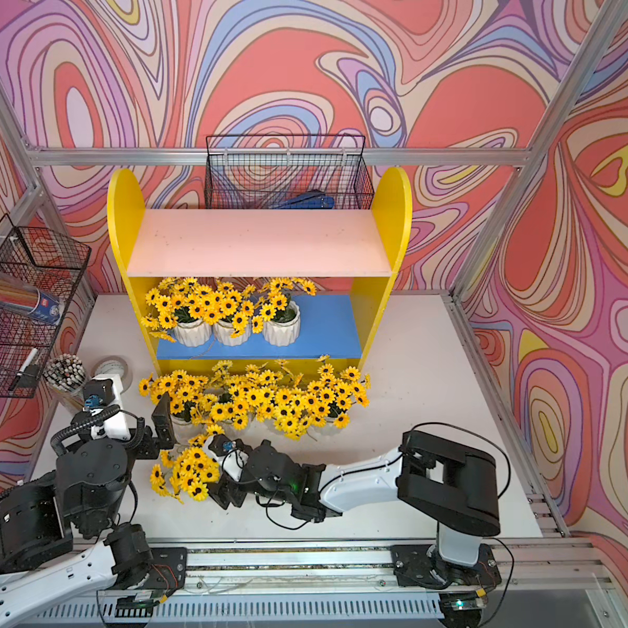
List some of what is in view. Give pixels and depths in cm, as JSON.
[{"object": "clear tube with blue cap", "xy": [48, 306], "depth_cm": 76.7}]
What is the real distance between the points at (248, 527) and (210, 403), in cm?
26.8
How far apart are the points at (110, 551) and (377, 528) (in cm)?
51.9
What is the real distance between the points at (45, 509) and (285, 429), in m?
0.48
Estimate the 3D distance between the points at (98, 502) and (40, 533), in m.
0.07
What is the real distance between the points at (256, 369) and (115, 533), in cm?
43.5
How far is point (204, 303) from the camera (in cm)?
81.6
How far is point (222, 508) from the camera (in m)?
0.74
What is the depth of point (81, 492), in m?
0.41
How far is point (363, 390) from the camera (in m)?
0.83
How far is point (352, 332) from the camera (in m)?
0.95
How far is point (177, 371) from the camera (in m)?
0.84
